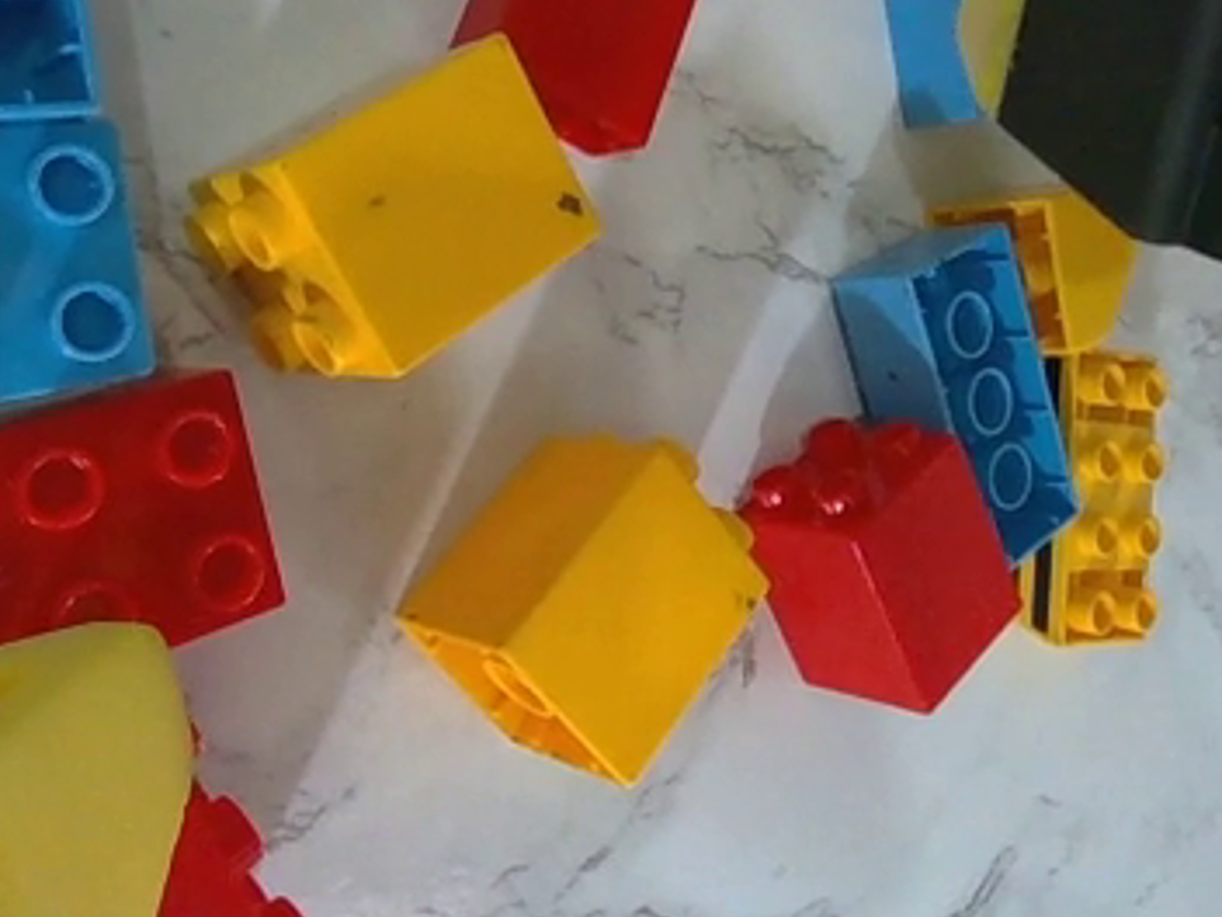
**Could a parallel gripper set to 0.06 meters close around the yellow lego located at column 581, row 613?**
Yes.

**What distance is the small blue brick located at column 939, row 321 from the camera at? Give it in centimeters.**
Looks like 25.7 centimeters.

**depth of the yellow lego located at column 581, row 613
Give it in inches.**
About 7.5 inches from the camera.

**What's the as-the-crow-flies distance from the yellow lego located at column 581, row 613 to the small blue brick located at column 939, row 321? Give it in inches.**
Best guess: 3.9 inches.

